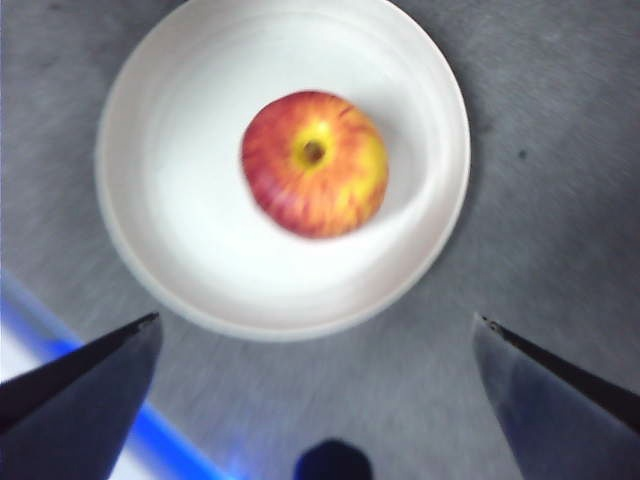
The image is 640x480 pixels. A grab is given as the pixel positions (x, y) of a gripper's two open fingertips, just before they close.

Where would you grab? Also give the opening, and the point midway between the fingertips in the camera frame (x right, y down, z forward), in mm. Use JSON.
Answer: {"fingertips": [[241, 216], [395, 124]], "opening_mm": 89, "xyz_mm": [-5, -34, 225]}

